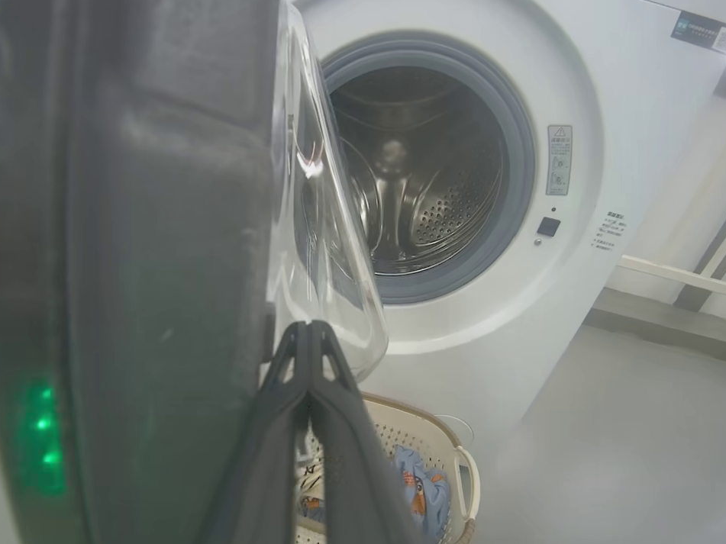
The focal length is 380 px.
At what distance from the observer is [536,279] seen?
51.8cm

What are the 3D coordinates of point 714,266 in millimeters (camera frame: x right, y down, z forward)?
(1172, -19, 1363)

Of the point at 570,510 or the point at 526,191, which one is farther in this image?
the point at 570,510

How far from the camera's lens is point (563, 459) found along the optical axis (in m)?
0.774

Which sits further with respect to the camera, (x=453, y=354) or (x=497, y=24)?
(x=453, y=354)

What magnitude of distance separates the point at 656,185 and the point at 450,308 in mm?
271

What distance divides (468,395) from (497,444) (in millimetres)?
117

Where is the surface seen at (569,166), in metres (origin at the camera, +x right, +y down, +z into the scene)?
(0.231, -0.119, 0.452)

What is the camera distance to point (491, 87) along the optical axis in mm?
417

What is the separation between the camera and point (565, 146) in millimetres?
442

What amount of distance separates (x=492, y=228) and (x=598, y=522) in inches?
21.91

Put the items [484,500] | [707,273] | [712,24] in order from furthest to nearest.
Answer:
[707,273] → [484,500] → [712,24]

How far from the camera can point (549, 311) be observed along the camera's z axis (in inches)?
20.70

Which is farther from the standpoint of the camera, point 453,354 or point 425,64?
point 453,354

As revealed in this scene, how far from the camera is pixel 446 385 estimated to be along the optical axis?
598mm

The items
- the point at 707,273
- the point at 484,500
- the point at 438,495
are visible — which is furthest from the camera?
the point at 707,273

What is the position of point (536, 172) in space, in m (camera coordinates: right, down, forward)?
(0.199, -0.115, 0.460)

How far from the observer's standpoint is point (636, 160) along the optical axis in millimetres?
433

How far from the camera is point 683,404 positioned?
3.363 feet

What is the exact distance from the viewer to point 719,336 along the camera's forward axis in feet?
4.361

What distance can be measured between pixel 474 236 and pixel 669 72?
0.249 meters

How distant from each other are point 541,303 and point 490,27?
0.332 metres

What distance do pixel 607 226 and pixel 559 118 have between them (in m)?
0.138
